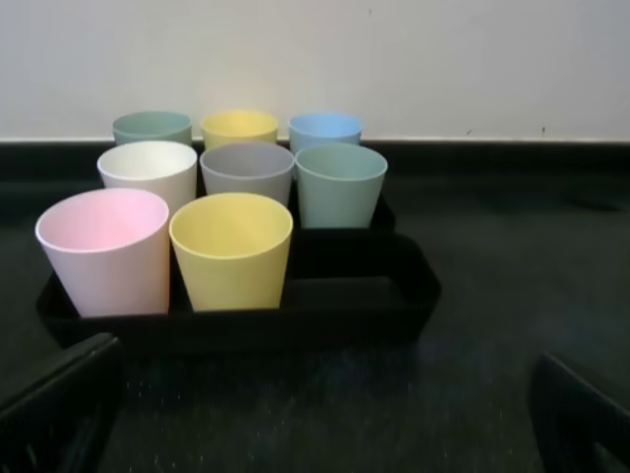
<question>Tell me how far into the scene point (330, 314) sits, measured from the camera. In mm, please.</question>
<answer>It's 266 mm away.</answer>
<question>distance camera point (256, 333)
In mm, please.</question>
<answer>About 270 mm from the camera.</answer>
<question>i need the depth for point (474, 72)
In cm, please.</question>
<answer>About 47.9 cm from the camera.</answer>
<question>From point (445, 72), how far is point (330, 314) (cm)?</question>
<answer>Around 33.8 cm.</answer>
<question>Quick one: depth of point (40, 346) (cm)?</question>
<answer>28.1 cm from the camera.</answer>
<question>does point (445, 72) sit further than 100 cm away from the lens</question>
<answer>no</answer>
